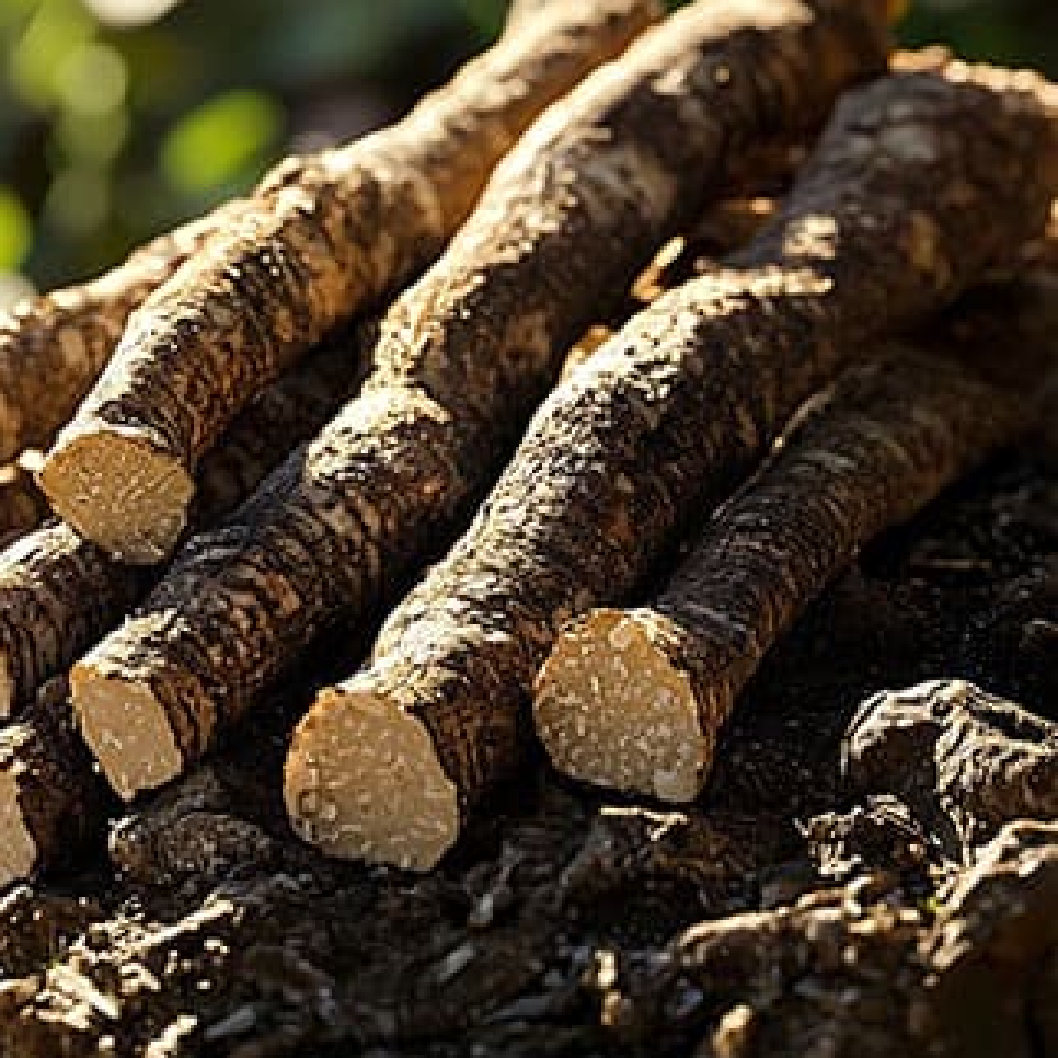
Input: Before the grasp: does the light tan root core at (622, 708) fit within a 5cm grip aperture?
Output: Yep
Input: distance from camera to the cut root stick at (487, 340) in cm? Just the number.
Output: 49
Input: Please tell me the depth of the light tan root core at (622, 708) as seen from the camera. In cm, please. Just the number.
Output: 44
